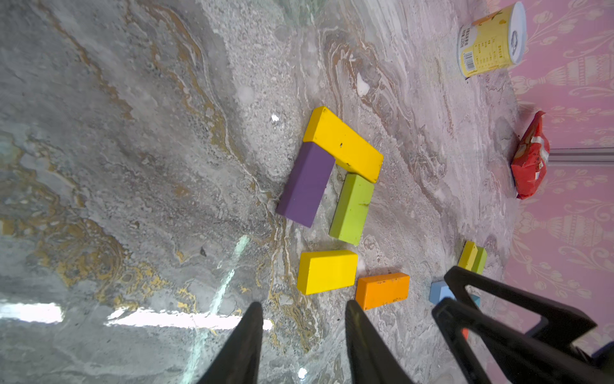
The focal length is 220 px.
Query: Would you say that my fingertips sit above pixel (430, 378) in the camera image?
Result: Yes.
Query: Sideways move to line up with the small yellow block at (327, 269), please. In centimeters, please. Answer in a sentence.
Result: The lateral move that lines the hand up with the small yellow block at (327, 269) is 2.0 centimeters right.
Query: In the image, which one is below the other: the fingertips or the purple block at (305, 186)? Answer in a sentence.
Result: In the image, the fingertips are below the purple block at (305, 186).
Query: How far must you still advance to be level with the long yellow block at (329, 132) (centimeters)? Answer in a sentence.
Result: To be level with the long yellow block at (329, 132), the gripper must still advance 11.8 centimeters.
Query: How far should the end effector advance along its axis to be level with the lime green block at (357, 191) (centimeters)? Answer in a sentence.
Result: Looking down the gripper's axis, the fingertips are behind the lime green block at (357, 191) by 12.1 centimeters.
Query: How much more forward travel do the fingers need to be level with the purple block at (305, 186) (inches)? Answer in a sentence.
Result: The fingertips would draw even with the purple block at (305, 186) after a forward move of 3.6 inches.
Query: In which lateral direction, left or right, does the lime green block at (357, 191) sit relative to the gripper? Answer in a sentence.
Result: With respect to the fingers, the lime green block at (357, 191) is located on the right.
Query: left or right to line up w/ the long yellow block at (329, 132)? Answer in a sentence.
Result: With the gripper as reference, the long yellow block at (329, 132) sits to the right.
